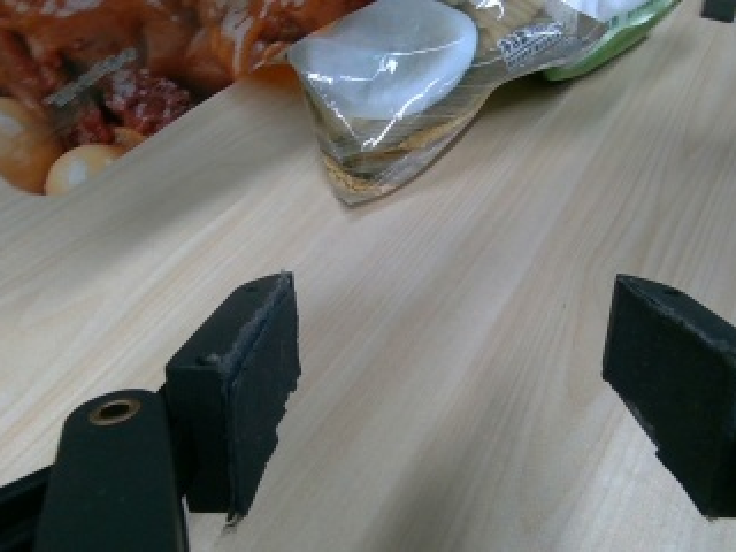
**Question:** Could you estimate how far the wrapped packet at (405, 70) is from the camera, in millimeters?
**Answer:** 225

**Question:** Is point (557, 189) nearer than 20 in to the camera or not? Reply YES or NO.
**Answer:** YES

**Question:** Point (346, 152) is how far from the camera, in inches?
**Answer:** 8.8

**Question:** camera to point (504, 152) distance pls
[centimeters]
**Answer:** 23.9

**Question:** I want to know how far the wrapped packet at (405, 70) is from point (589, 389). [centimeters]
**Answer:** 15.7

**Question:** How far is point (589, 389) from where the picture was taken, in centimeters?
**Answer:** 16.4

